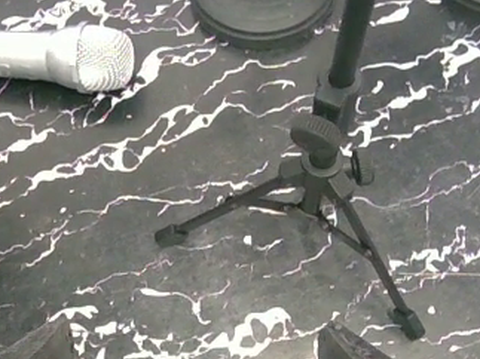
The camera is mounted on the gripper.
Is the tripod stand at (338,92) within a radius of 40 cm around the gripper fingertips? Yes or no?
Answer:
Yes.
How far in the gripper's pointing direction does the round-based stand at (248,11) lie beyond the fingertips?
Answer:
Roughly 13 in.
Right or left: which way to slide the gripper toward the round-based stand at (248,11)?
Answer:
Right.
